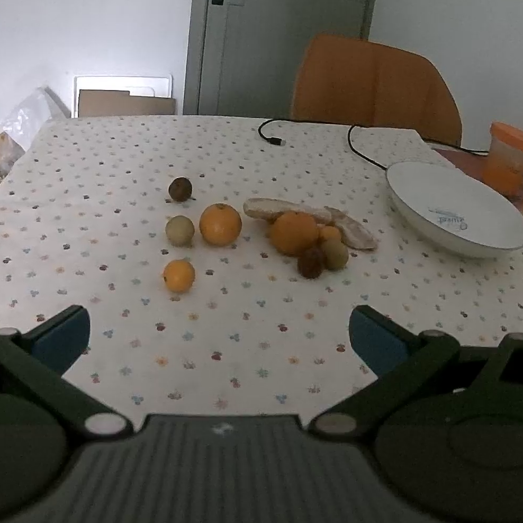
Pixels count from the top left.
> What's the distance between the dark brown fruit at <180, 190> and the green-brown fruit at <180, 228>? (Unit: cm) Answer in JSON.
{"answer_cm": 7}
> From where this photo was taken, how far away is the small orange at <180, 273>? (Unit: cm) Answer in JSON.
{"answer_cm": 29}
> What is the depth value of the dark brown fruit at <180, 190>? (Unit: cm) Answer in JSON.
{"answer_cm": 41}
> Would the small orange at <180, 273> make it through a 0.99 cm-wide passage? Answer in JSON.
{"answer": false}
